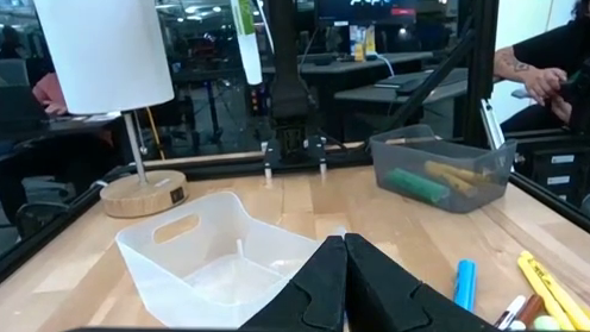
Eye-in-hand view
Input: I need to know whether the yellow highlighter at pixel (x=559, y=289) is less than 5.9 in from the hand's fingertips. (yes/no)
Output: no
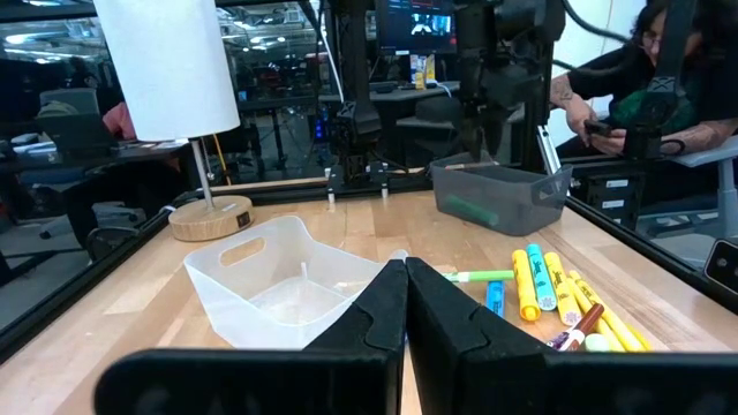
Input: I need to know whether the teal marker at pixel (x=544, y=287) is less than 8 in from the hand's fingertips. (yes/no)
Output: no
